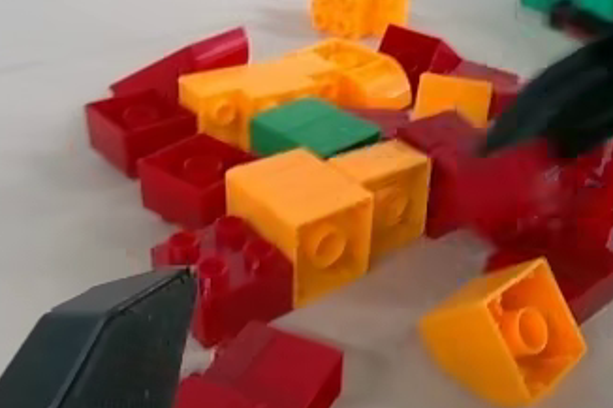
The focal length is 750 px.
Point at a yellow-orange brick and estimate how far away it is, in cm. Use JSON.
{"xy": [303, 205], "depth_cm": 21.1}
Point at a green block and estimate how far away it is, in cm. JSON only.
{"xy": [311, 125], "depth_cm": 26.2}
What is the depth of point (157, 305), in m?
0.085
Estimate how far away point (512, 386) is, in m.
0.192
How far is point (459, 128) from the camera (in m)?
0.264
